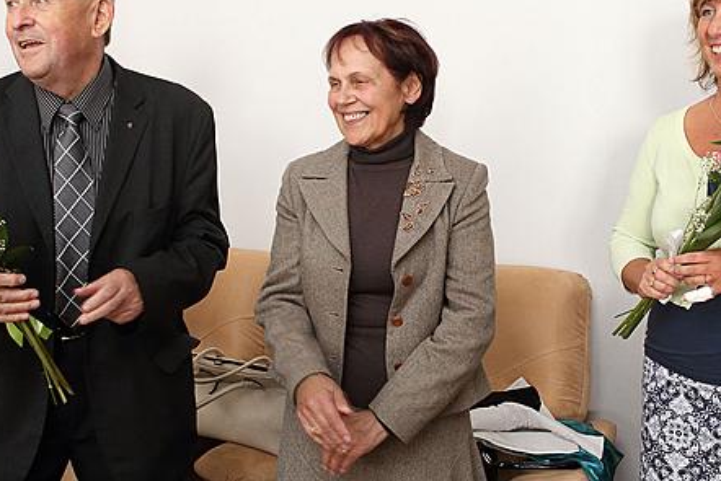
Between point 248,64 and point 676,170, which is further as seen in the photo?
point 248,64

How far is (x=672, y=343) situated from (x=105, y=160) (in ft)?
3.90

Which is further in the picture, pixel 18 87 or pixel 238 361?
pixel 238 361

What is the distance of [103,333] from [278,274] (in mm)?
371

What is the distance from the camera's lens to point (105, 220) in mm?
2218

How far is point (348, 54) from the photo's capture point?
223 centimetres

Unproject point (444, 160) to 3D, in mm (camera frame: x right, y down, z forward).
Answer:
(169, -161, 2258)

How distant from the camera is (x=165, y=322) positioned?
2.25m

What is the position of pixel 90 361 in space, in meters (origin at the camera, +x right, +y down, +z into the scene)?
(-0.54, 0.24, 2.24)

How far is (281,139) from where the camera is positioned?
3.89 meters

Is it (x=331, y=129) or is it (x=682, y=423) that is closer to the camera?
(x=682, y=423)

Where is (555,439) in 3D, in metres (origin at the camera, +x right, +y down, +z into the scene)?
(0.51, 0.52, 2.91)

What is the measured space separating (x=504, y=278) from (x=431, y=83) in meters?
1.15

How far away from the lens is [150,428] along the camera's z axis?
228cm

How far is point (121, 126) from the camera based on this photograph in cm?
227

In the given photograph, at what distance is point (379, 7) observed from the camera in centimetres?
368

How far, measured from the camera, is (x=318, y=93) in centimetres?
382

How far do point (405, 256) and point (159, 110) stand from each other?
23.9 inches

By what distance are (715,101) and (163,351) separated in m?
1.23

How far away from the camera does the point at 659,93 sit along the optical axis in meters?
3.24

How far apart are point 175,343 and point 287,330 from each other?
0.25 metres
